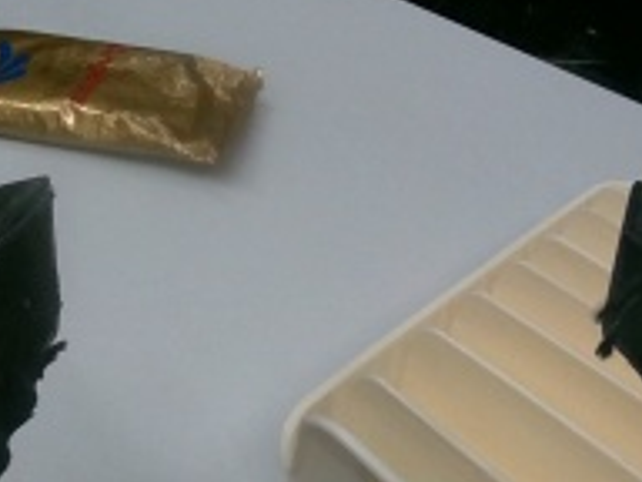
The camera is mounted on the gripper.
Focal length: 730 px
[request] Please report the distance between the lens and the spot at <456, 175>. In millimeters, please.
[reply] 410
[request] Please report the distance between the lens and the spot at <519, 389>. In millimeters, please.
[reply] 213
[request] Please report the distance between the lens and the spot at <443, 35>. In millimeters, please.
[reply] 560
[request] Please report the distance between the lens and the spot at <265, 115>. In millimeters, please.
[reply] 431
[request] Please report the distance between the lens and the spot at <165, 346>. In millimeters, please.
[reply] 284
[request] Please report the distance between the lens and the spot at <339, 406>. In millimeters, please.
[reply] 220
